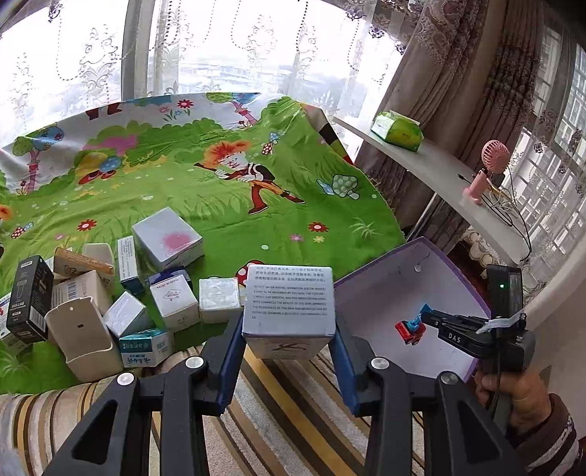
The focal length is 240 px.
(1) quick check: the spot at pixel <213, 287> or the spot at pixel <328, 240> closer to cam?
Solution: Of the spot at pixel <213, 287> and the spot at pixel <328, 240>, the lower depth value goes to the spot at pixel <213, 287>.
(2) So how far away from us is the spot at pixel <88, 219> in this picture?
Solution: The camera is separated from the spot at pixel <88, 219> by 309 mm.
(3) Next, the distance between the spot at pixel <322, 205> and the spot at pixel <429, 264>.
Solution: The distance separating the spot at pixel <322, 205> and the spot at pixel <429, 264> is roughly 270 mm.
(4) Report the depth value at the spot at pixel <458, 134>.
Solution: Judging by eye, the spot at pixel <458, 134> is 1000 mm from the camera.
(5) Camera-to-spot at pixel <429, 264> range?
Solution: The picture puts the spot at pixel <429, 264> at a depth of 467 mm.
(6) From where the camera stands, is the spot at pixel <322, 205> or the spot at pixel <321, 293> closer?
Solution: Looking at the spot at pixel <322, 205> and the spot at pixel <321, 293>, what sits nearer the lens is the spot at pixel <321, 293>.
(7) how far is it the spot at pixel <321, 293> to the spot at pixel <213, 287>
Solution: The distance separating the spot at pixel <321, 293> and the spot at pixel <213, 287> is roughly 172 mm.
